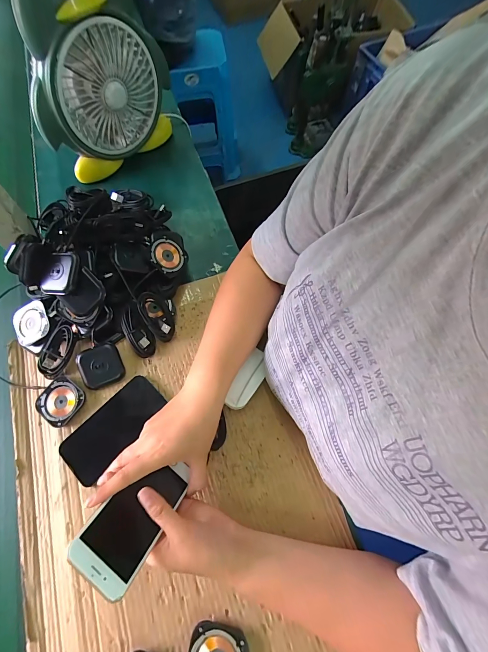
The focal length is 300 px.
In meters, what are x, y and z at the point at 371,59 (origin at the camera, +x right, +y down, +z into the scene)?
(0.603, -1.294, 1.579)

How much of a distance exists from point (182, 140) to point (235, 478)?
673 millimetres

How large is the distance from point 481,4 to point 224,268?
2.172 metres

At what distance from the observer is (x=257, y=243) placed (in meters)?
0.408

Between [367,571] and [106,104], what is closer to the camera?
[367,571]

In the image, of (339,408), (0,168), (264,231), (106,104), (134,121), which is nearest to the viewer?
(339,408)

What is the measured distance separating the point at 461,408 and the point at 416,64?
0.802 feet

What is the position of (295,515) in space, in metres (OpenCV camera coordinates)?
(0.059, 0.233, 0.372)

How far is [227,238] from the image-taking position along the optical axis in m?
0.545

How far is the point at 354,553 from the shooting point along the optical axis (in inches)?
13.39

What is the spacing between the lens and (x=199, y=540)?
280 millimetres

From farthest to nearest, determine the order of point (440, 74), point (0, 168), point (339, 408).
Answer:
point (0, 168) → point (339, 408) → point (440, 74)

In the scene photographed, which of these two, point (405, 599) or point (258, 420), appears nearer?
point (405, 599)

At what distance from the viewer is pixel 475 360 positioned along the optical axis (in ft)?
0.687

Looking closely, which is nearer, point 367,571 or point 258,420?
point 367,571

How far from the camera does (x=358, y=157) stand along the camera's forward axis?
0.262 meters

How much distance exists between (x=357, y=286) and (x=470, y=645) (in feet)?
0.976

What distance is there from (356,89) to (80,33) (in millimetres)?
1741

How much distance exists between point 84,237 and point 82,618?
47.3 cm

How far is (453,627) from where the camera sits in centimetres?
26.6

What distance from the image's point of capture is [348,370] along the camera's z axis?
0.287 metres

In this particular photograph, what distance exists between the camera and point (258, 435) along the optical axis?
40.4 cm

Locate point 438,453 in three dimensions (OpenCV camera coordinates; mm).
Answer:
(133, 89, 226)
